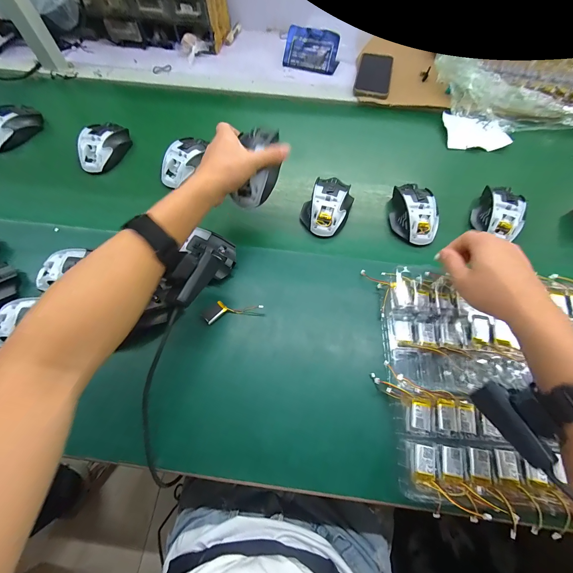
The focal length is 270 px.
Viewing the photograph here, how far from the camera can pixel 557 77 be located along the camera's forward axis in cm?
58.6

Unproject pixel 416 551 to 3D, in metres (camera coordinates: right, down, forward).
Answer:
(0.331, 0.672, 0.697)

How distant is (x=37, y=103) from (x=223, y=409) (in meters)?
0.780

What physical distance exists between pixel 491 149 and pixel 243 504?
76.5cm

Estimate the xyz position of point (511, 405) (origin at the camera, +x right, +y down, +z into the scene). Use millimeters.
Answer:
(200, 106, 243)

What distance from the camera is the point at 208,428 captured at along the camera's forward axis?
32.7 centimetres

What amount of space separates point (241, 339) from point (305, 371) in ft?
0.308

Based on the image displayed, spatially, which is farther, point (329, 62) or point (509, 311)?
point (329, 62)

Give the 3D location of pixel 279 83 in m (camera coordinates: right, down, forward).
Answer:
(-0.017, -0.464, 0.628)

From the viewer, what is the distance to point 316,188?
0.444 m

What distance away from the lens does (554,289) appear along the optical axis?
37.5 cm

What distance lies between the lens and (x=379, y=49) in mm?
667

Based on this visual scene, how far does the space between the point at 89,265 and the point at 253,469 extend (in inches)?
10.50

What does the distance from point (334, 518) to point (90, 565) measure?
0.916 meters

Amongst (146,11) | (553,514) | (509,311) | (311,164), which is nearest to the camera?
(509,311)

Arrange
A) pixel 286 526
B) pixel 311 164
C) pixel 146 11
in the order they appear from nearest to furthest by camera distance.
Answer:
pixel 286 526 < pixel 311 164 < pixel 146 11

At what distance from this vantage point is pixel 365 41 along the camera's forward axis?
685mm

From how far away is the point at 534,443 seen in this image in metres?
0.224

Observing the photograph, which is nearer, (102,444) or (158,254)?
(158,254)

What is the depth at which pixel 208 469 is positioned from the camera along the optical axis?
12.15 inches

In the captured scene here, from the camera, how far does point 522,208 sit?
0.434m

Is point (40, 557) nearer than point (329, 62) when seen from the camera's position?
No

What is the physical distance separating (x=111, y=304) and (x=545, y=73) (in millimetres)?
924
